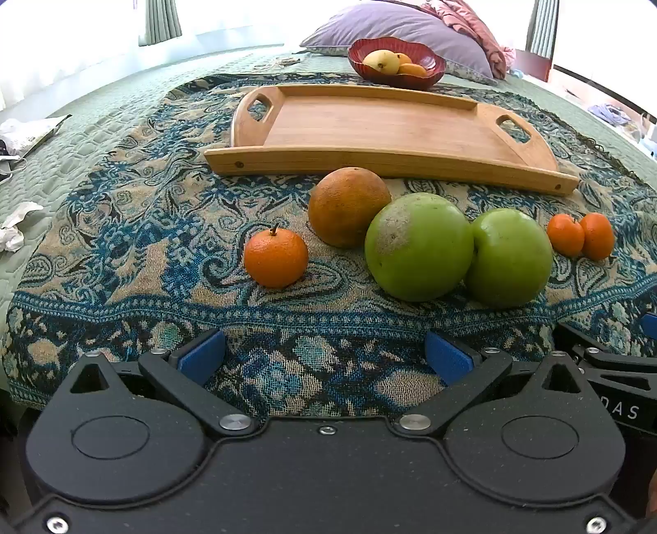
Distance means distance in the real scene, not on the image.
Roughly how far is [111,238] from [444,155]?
11.05 inches

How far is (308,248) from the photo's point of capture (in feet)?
0.610

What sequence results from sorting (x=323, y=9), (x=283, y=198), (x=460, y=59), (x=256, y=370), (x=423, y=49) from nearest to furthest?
(x=256, y=370) → (x=283, y=198) → (x=423, y=49) → (x=460, y=59) → (x=323, y=9)

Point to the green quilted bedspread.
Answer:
[135,94]

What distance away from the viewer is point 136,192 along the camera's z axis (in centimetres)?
23.9

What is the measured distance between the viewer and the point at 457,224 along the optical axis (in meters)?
0.139

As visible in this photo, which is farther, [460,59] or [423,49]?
[460,59]

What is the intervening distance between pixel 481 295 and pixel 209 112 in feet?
1.398

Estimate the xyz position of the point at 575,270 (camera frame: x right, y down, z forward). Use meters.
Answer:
(0.187, 0.009, 0.174)

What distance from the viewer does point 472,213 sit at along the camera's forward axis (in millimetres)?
220

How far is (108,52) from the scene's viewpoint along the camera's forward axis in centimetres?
89.1

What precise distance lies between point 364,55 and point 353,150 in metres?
0.496

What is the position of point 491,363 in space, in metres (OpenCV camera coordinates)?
(0.050, 0.032, 0.079)

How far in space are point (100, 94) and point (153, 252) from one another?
3.832 feet

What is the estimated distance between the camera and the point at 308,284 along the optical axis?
166 millimetres

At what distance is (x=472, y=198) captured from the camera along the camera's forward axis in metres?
0.236

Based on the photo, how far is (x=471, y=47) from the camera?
0.754 meters

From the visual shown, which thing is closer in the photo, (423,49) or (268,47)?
(423,49)
